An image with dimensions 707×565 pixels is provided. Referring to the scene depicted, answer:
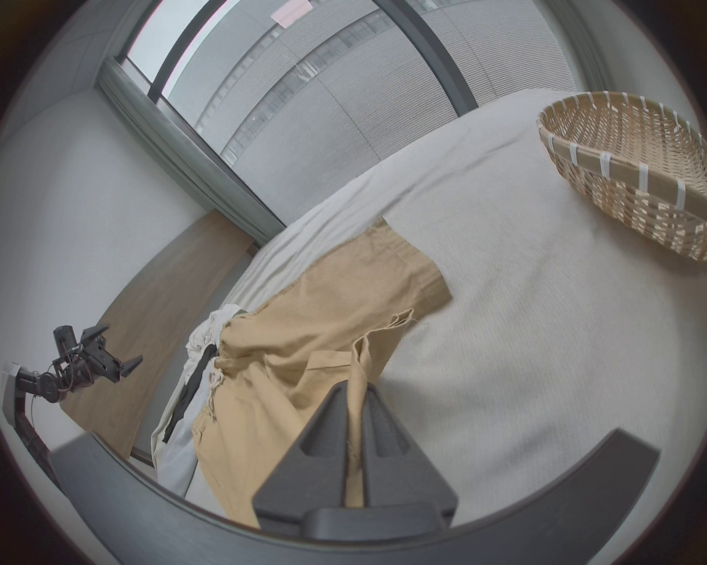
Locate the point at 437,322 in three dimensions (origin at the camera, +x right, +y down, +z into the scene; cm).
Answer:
(7.4, 3.4, 15.6)

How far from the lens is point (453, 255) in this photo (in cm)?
19.3

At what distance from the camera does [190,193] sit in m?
1.042

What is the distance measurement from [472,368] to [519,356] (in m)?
0.033

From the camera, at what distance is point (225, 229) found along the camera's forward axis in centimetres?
117.4

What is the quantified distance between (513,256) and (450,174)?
26.0cm

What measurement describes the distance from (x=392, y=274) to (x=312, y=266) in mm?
214

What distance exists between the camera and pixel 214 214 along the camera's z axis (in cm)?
113.3

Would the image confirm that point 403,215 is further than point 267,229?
No

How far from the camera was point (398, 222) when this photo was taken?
0.315m

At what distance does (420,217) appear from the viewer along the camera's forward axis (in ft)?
0.932

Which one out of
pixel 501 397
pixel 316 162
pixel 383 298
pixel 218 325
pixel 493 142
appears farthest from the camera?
pixel 316 162

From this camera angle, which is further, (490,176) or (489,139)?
(489,139)

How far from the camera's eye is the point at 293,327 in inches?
11.44

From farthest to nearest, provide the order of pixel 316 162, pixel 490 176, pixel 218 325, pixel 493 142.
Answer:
pixel 316 162
pixel 218 325
pixel 493 142
pixel 490 176

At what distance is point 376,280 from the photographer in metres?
0.251

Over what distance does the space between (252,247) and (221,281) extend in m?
0.389

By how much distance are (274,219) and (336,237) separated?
3.323 ft

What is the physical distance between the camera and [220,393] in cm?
27.4

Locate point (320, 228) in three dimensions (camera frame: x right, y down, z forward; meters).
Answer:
(-0.098, -0.169, 0.578)

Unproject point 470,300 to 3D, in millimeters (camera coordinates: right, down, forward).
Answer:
(101, 15, 147)

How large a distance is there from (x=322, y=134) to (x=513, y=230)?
3.978ft

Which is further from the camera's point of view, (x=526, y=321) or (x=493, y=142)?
(x=493, y=142)
